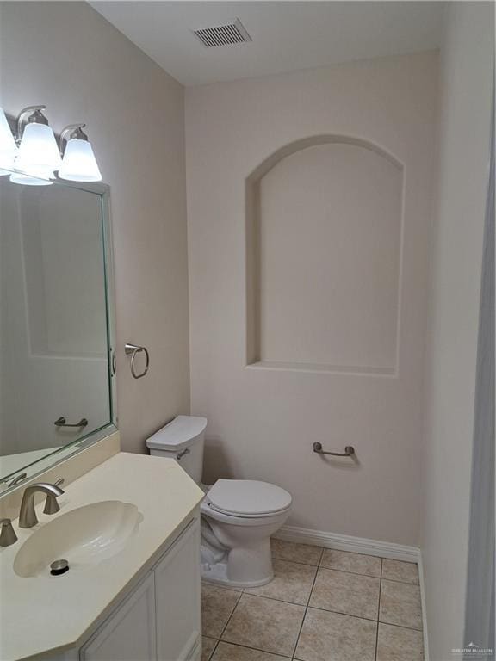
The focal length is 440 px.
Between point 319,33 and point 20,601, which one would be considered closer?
point 20,601

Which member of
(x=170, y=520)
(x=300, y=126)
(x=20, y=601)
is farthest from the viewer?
(x=300, y=126)

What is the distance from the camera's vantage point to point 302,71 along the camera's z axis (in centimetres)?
239

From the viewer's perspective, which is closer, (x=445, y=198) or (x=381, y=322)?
(x=445, y=198)

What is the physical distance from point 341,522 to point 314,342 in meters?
1.06

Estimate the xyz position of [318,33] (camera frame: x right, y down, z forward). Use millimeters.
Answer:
(324, -1369, 2043)

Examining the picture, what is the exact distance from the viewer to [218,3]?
181cm

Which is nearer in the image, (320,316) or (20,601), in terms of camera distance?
(20,601)

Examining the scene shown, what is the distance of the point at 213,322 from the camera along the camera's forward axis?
2705 mm

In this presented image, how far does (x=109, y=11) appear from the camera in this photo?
6.08ft

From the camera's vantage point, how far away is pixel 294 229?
2621 millimetres

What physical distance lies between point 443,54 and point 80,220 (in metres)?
1.67

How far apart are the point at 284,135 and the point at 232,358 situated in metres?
1.31

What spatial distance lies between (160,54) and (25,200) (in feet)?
3.98

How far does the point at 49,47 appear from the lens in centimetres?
162

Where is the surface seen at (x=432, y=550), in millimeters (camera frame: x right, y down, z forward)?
(718, 856, 1722)

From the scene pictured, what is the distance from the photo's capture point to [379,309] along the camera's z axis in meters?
2.49

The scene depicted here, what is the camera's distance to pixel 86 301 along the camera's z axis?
1855mm

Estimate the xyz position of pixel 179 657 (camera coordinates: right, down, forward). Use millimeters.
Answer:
(-241, 1154, 1560)

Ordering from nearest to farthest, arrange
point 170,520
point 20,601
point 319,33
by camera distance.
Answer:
1. point 20,601
2. point 170,520
3. point 319,33

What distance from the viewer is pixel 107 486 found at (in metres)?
1.69

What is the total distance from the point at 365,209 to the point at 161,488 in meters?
1.80

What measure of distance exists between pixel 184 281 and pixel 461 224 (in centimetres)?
179
